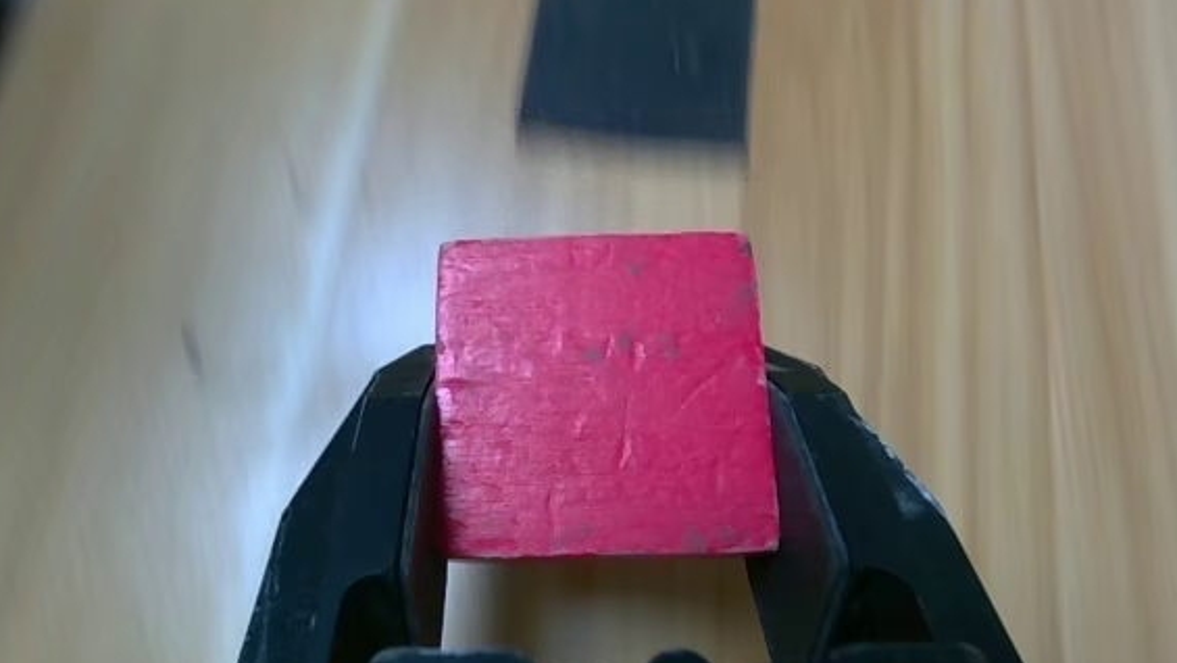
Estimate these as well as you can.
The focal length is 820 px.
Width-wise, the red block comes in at 0.04 meters.
